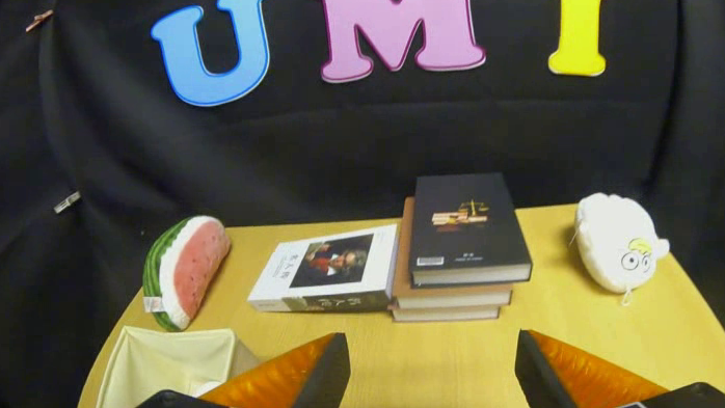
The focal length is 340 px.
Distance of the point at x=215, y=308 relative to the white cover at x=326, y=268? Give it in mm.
264 millimetres
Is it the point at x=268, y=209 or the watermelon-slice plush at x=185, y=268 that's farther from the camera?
the point at x=268, y=209
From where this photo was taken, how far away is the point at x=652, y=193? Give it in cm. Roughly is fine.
76 centimetres
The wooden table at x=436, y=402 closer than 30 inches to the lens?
yes
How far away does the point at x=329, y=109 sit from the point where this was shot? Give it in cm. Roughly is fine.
74 centimetres
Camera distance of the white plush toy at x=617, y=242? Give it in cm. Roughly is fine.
41 centimetres
